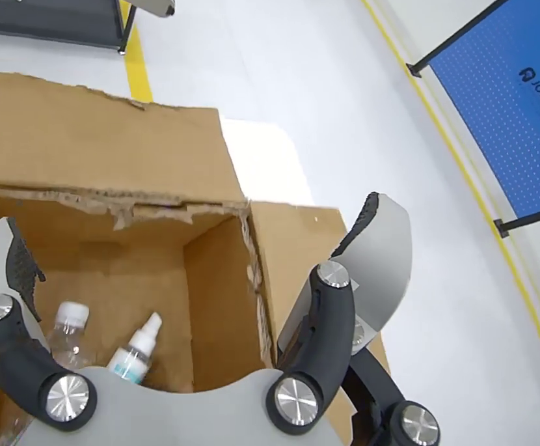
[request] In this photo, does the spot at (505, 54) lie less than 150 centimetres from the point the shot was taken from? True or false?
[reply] false
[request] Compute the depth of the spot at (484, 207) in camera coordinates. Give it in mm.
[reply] 2584 millimetres
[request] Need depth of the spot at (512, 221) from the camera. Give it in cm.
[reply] 252.2 centimetres
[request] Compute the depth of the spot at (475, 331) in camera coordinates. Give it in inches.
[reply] 77.3 inches
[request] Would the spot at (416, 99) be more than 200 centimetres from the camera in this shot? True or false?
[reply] true
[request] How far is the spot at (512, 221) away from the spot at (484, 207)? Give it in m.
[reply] 0.193 metres
